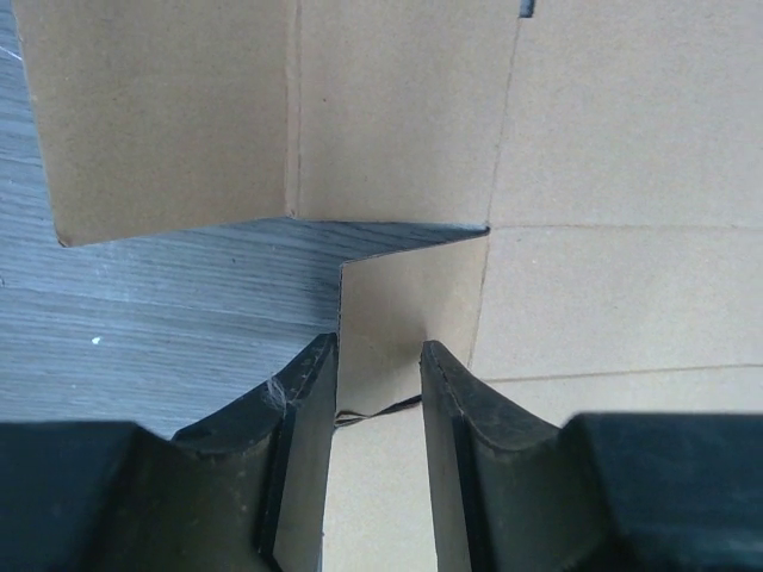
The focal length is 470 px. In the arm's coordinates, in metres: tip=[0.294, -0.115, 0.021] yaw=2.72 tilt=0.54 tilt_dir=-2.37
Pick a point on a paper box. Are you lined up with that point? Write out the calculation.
Paper box: at (589, 130)
Spot straight below the gripper: (370, 329)
Offset right in the image ≈ 0.069 m
Offset up in the image ≈ 0.063 m
Image right, in the arm's axes = (cos(yaw), sin(yaw)) = (cos(2.72), sin(2.72)) = (-0.912, 0.409)
Image up, in the arm's axes = (-sin(yaw), cos(yaw)) = (-0.409, -0.912)
Move = offset right × image right + offset up × image up = 0.069 × (-0.912, 0.409) + 0.063 × (-0.409, -0.912) = (-0.089, -0.029) m
Goal = tip + move = (0.294, -0.115) + (-0.089, -0.029) = (0.205, -0.144) m
Distance to move = √((-0.089)² + (-0.029)²) = 0.094 m
Lined up (within 0.02 m)? 0.094 ≥ 0.02, so no
